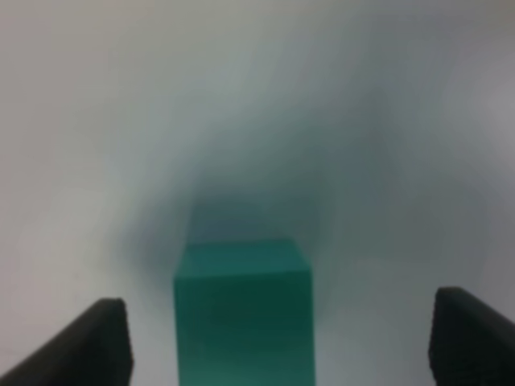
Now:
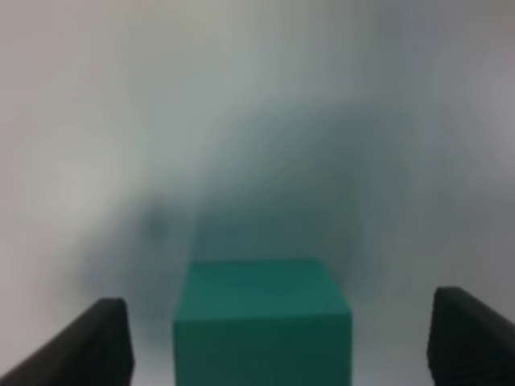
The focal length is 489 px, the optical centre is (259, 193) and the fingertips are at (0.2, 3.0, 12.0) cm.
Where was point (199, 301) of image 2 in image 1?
[195, 268]
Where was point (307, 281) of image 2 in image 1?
[282, 254]
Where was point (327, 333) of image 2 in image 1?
[294, 287]
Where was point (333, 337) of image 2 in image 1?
[298, 290]
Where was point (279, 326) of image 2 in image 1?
[256, 282]
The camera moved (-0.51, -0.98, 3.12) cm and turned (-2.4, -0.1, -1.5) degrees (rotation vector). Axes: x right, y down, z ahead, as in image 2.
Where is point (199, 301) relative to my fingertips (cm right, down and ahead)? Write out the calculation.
Same point in image 1: (195, 268)
Lens distortion: small
Without the rotation = (195, 268) rotated by (2.4, 0.1, 1.5) degrees = (195, 245)
Shift in y = 245 - 301 = -56 px
Pixels from centre = 245 - 193 = 52 px
Depth = (focal length * move down - pixels from centre * move ahead) / shift = (489 * (-0.98) - 52 * 3.12) / (-56) = (-479.22 - 162.24) / (-56) = -641.46 / (-56) = 11.5 cm
Right of the camera = (x - centre x) * depth / focal length = (199 - 259) * 11.5 / 489 = -1.4 cm
Down from the camera = (y - centre y) * depth / focal length = (301 - 193) * 11.5 / 489 = 2.5 cm
From the fingertips = (right, down, depth) - fingertips = (-1.4, 2.5, 11.5) - (0.2, 3.0, 12.0) = (-1.6, -0.5, -0.5) cm
Is that point where the fingertips would close? yes
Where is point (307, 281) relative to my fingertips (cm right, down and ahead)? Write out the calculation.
Same point in image 1: (282, 254)
Lens distortion: small
Without the rotation = (282, 254) rotated by (2.4, 0.1, 1.5) degrees = (281, 234)
Shift in y = 234 - 281 = -47 px
Pixels from centre = 234 - 193 = 41 px
Depth = (focal length * move down - pixels from centre * move ahead) / shift = (489 * (-0.98) - 41 * 3.12) / (-47) = (-479.22 - 127.92) / (-47) = -607.14 / (-47) = 12.9 cm
Right of the camera = (x - centre x) * depth / focal length = (307 - 259) * 12.9 / 489 = 1.3 cm
Down from the camera = (y - centre y) * depth / focal length = (281 - 193) * 12.9 / 489 = 2.3 cm
From the fingertips = (right, down, depth) - fingertips = (1.3, 2.3, 12.9) - (0.2, 3.0, 12.0) = (1.1, -0.7, 0.9) cm
Is that point where the fingertips would close? maybe
